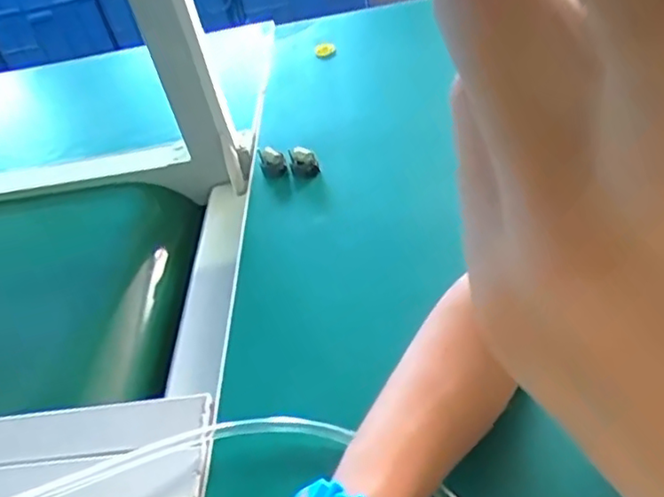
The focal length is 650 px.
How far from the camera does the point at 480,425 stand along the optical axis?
1.201 feet

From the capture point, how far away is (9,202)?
707mm

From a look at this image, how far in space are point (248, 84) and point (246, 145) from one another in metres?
0.40

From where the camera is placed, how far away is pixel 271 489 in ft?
1.32

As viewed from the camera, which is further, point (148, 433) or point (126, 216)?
point (126, 216)

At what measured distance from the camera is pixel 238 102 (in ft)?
3.43

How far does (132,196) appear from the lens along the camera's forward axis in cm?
70.8

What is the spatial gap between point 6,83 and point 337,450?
32.93 inches

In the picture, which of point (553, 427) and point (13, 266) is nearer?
point (553, 427)

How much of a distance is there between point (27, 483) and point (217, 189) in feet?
1.13

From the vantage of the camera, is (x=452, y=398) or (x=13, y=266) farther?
(x=13, y=266)

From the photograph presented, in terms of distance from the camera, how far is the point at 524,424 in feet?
1.33

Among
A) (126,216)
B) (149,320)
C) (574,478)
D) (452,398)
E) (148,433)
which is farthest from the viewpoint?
(126,216)

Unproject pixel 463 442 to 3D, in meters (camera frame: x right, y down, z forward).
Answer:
(0.073, 0.107, 0.359)

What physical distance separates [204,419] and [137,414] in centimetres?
4.8

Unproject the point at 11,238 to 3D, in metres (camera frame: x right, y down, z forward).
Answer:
(-0.359, -0.011, 0.729)

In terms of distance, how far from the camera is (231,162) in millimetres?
658

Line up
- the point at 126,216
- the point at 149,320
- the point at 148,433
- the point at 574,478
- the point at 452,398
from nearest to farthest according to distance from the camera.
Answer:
the point at 452,398, the point at 574,478, the point at 148,433, the point at 149,320, the point at 126,216

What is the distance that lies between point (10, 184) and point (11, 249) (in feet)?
0.26

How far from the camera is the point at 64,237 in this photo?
0.73m

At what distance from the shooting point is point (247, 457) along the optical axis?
0.42 m

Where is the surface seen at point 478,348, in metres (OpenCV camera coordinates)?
(0.083, 0.057, 0.368)

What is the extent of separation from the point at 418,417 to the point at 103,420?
0.24 metres
